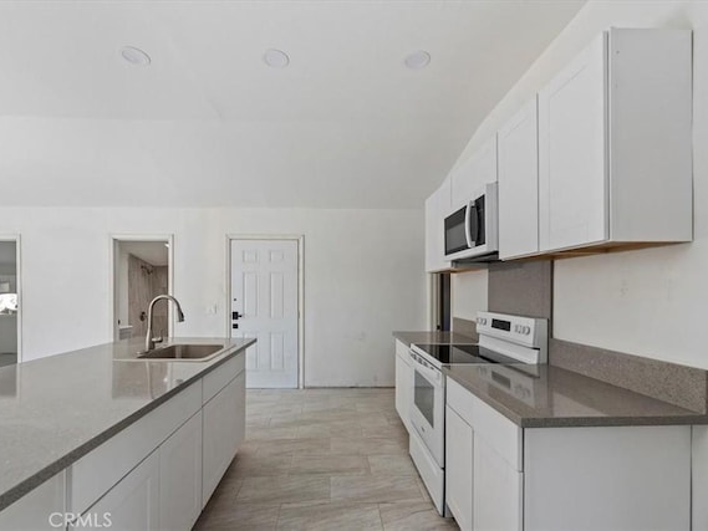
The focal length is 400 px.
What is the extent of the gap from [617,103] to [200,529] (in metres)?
2.71

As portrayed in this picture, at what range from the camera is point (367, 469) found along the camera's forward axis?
9.33ft

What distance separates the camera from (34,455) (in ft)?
3.07

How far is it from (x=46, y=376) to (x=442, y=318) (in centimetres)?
442

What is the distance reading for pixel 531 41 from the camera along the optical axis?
2480mm

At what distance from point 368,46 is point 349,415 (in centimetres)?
327

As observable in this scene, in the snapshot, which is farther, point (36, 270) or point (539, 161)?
point (36, 270)

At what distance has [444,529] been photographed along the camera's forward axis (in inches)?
85.4

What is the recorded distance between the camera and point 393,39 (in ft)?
8.31

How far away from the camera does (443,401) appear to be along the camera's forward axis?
2.19 m

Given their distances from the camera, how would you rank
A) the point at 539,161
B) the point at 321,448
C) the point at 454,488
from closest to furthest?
the point at 539,161 → the point at 454,488 → the point at 321,448

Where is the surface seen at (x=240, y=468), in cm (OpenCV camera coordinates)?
(-81, 146, 283)

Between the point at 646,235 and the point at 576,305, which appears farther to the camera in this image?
the point at 576,305

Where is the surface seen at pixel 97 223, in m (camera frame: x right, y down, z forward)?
(-3.23, -0.53, 4.90)

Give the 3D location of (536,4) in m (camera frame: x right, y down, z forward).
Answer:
(0.99, -1.42, 2.20)

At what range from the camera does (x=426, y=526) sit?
7.18 ft

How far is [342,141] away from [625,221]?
9.65 feet

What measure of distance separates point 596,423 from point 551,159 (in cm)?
98

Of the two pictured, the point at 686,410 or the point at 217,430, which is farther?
the point at 217,430

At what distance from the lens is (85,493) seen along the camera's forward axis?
42.4 inches

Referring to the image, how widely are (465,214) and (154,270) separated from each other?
6.88 meters

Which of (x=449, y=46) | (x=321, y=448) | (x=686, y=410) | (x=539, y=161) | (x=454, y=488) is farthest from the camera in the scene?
(x=321, y=448)

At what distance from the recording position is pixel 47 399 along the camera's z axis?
1374 millimetres
